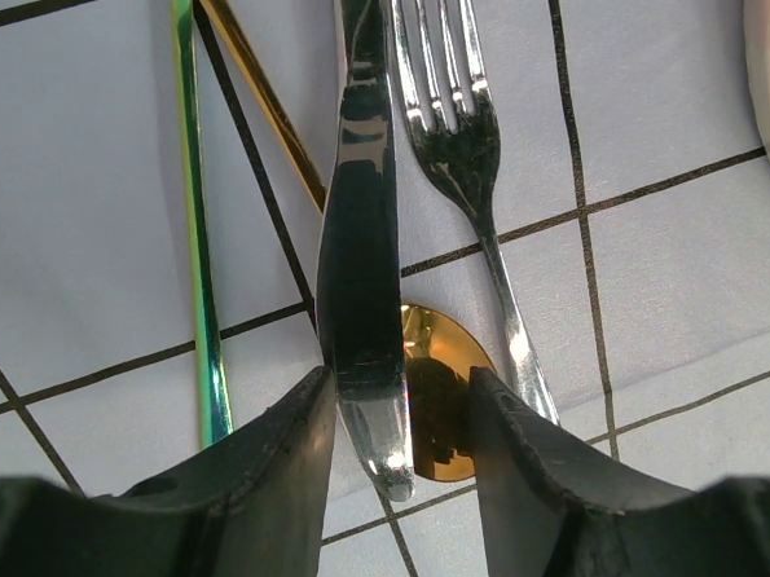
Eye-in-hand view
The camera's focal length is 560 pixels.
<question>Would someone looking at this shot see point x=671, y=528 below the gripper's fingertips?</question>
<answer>Yes</answer>
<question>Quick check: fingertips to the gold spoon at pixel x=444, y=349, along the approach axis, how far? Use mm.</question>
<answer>Around 12 millimetres</answer>
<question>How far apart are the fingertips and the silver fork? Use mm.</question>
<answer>Around 61 millimetres</answer>
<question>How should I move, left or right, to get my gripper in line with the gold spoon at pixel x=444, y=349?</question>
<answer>Right</answer>
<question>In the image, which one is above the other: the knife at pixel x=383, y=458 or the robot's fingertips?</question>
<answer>The robot's fingertips</answer>
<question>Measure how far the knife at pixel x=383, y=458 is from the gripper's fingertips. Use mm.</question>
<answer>Around 23 millimetres</answer>
